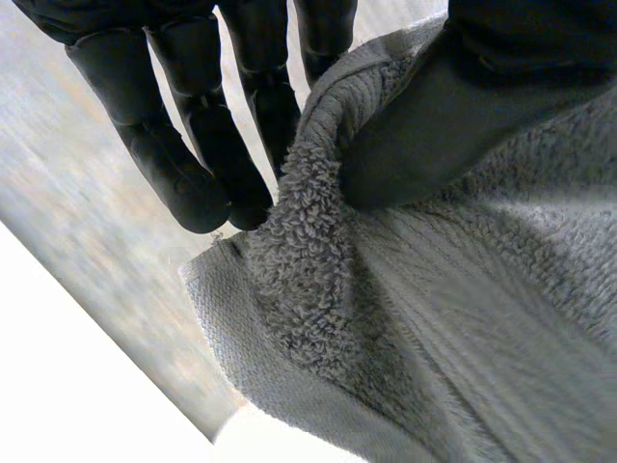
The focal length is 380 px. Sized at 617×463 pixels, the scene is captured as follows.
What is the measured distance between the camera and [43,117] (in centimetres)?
59.0

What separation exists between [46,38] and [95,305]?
428mm

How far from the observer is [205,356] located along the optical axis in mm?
678

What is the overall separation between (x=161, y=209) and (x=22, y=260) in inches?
8.93

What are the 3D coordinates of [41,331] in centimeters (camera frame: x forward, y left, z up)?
(58.6, 41.8, -15.1)

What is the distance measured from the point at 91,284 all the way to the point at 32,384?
0.166 m

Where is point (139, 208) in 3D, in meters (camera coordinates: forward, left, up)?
(0.630, 0.284, 0.043)

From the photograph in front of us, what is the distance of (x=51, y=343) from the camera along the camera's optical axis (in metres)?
0.586

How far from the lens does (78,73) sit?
23.27 inches

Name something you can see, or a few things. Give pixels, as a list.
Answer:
- towel [434,319]

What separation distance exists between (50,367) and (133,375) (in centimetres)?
12.1

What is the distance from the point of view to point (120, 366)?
0.621m

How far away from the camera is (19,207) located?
60.0 cm

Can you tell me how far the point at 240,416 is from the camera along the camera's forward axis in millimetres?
691

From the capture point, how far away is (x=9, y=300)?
1.891ft
